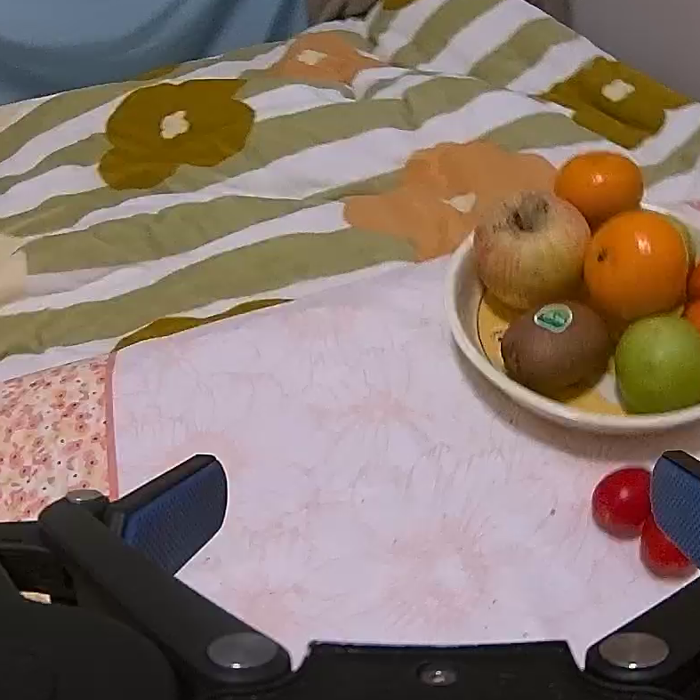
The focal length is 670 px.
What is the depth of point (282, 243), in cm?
75.4
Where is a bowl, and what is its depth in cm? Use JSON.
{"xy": [585, 415], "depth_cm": 31.5}
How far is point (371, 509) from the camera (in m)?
0.319
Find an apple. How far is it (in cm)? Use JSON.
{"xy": [531, 243], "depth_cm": 37.0}
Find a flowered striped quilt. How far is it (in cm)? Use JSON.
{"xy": [82, 223], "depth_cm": 80.1}
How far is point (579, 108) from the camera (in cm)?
99.2
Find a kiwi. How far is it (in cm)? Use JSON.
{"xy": [556, 348], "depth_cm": 34.0}
